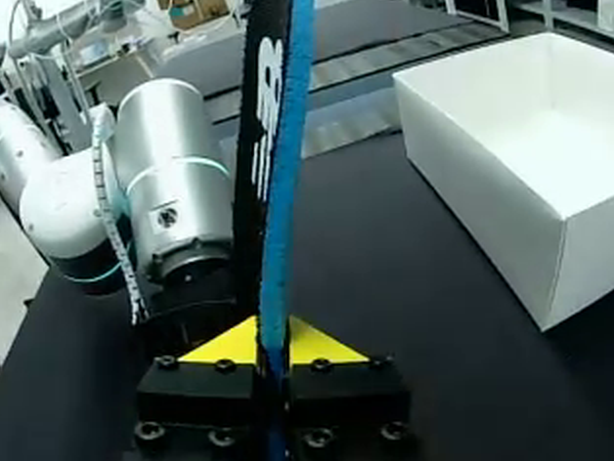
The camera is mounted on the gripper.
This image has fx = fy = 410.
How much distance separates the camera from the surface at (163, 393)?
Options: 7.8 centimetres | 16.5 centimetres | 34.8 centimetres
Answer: 7.8 centimetres
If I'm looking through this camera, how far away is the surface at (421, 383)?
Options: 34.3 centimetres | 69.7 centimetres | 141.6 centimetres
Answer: 34.3 centimetres
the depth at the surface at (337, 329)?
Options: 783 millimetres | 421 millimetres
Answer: 421 millimetres
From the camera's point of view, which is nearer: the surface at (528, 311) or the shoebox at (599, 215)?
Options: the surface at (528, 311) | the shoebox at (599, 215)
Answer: the shoebox at (599, 215)
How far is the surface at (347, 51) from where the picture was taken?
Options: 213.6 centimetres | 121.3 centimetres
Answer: 121.3 centimetres
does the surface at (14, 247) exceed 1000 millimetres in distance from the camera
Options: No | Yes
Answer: Yes
